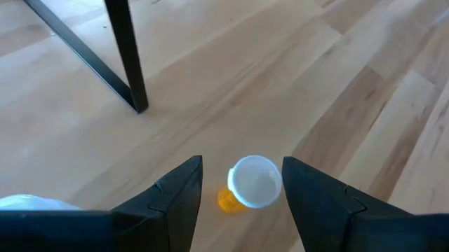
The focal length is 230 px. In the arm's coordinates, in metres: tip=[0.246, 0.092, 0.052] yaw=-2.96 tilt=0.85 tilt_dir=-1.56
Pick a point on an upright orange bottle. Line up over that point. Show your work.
Upright orange bottle: at (247, 185)
Spot straight below the gripper: (244, 170)
Offset right in the image ~ 0.002 m
Offset up in the image ~ -0.007 m
Image right, in the arm's axes = (cos(yaw), sin(yaw)) = (cos(-2.96), sin(-2.96)) = (-0.984, -0.181)
Image up, in the arm's axes = (-sin(yaw), cos(yaw)) = (0.181, -0.984)
Move = offset right * image right + offset up * image up = 0.002 * (-0.984, -0.181) + (-0.007) * (0.181, -0.984) = (-0.003, 0.007) m
Target = tip + move = (0.246, 0.092) + (-0.003, 0.007) = (0.243, 0.099) m
Length of the move = sqrt((-0.003)**2 + 0.007**2) = 0.008 m
Lined up before moving (within 0.02 m)? 0.008 < 0.02, so yes
